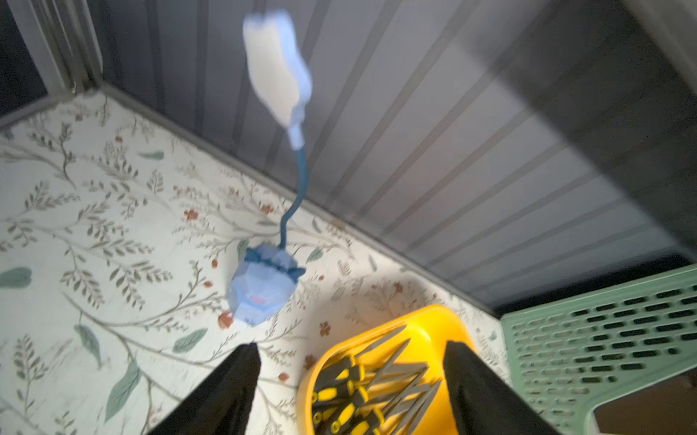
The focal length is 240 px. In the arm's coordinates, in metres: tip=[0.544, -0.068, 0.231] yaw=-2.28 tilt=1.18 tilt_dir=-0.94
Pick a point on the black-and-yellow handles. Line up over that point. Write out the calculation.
Black-and-yellow handles: at (339, 395)
Where the gripper would land: (245, 391)
Error right in the picture ≈ 0.099 m
Error up in the picture ≈ -0.002 m
Picture right, in the arm's axes = (cos(yaw), sin(yaw)) = (cos(-2.28), sin(-2.28)) = (-0.651, -0.759)
Picture up, in the arm's axes = (-sin(yaw), cos(yaw)) = (0.759, -0.651)
Move = error right × picture right + error up × picture up = 0.099 × (-0.651, -0.759) + (-0.002) × (0.759, -0.651) = (-0.066, -0.074) m
Target = tip + move = (0.544, -0.068) + (-0.066, -0.074) = (0.478, -0.142) m
Length of the move = √((-0.066)² + (-0.074)²) = 0.099 m
Lined up to begin with (within 0.02 m)? 0.099 ≥ 0.02, so no
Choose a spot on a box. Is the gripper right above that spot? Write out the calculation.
Box: at (434, 320)
Where the gripper would land: (245, 391)
Error right in the picture ≈ 0.228 m
Error up in the picture ≈ 0.082 m
Picture right, in the arm's axes = (cos(yaw), sin(yaw)) = (cos(-2.28), sin(-2.28)) = (-0.651, -0.759)
Picture up, in the arm's axes = (-sin(yaw), cos(yaw)) = (0.759, -0.651)
Move = error right × picture right + error up × picture up = 0.228 × (-0.651, -0.759) + 0.082 × (0.759, -0.651) = (-0.086, -0.226) m
Target = tip + move = (0.544, -0.068) + (-0.086, -0.226) = (0.458, -0.294) m
Length of the move = √((-0.086)² + (-0.226)²) = 0.242 m
Lined up (within 0.02 m)? 0.242 ≥ 0.02, so no
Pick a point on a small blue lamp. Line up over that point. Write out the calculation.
Small blue lamp: at (260, 290)
Where the gripper would land: (245, 391)
Error right in the picture ≈ -0.019 m (measured in the arm's xy plane; from this camera angle, the point appears right of the landing spot)
Error up in the picture ≈ 0.062 m
Picture right, in the arm's axes = (cos(yaw), sin(yaw)) = (cos(-2.28), sin(-2.28)) = (-0.651, -0.759)
Picture up, in the arm's axes = (-sin(yaw), cos(yaw)) = (0.759, -0.651)
Move = error right × picture right + error up × picture up = -0.019 × (-0.651, -0.759) + 0.062 × (0.759, -0.651) = (0.059, -0.026) m
Target = tip + move = (0.544, -0.068) + (0.059, -0.026) = (0.603, -0.094) m
Length of the move = √(0.059² + (-0.026)²) = 0.064 m
Lined up to begin with (within 0.02 m)? 0.064 ≥ 0.02, so no
